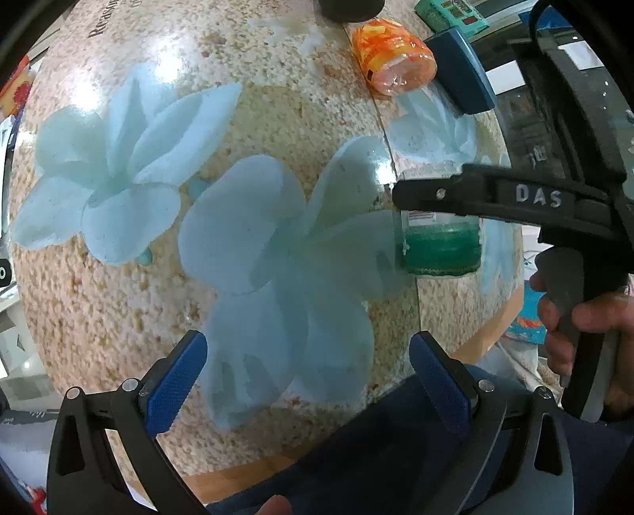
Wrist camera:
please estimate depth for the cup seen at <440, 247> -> Roughly 5.8 inches from the viewpoint.
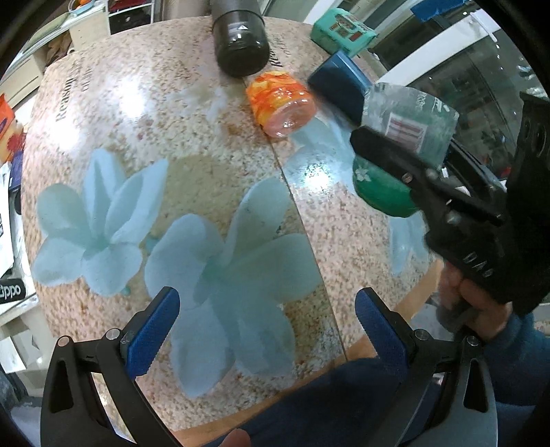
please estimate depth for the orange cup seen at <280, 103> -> Roughly 6.8 inches from the viewpoint.
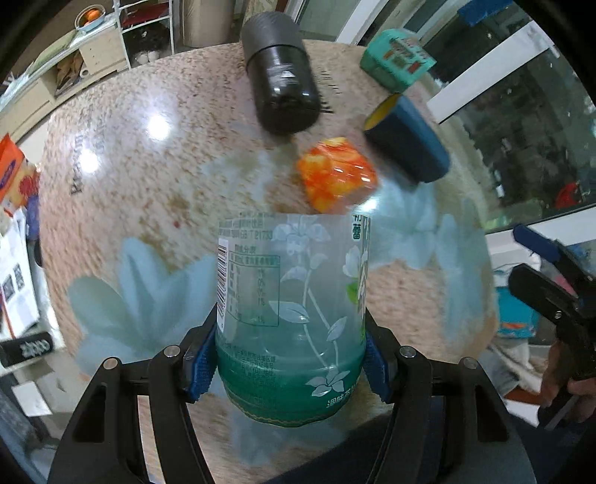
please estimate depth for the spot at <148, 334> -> Roughly 6.3 inches from the viewpoint.
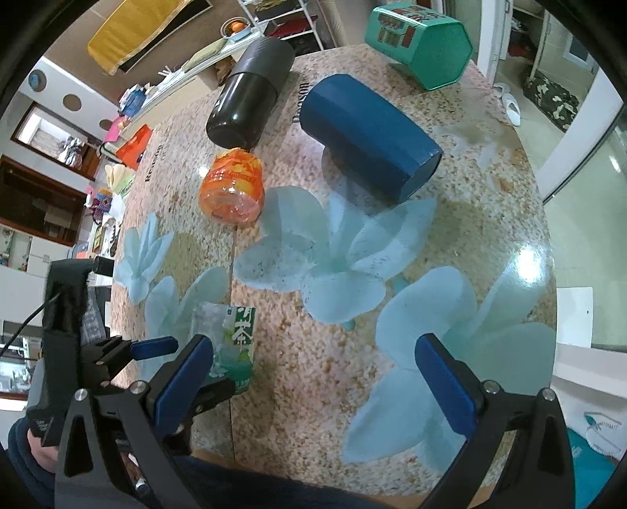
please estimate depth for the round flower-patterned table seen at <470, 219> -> Roughly 6.9 inches from the viewpoint.
